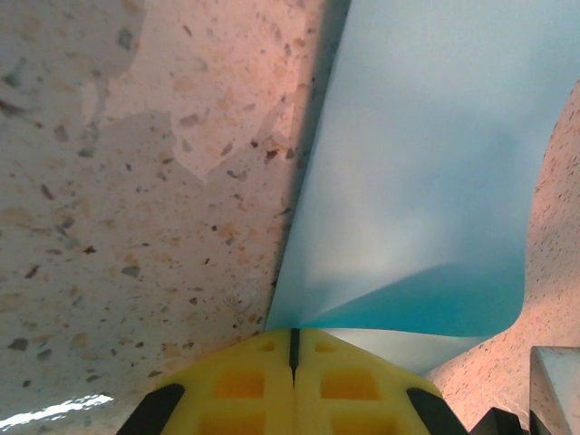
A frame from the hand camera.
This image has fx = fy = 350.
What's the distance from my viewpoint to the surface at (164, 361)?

0.074m.

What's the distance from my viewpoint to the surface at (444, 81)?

0.083m.

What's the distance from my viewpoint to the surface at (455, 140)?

0.096m.

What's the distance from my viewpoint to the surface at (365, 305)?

0.106m.

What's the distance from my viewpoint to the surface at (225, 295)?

0.075m.

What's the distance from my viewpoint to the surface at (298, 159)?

0.070m.

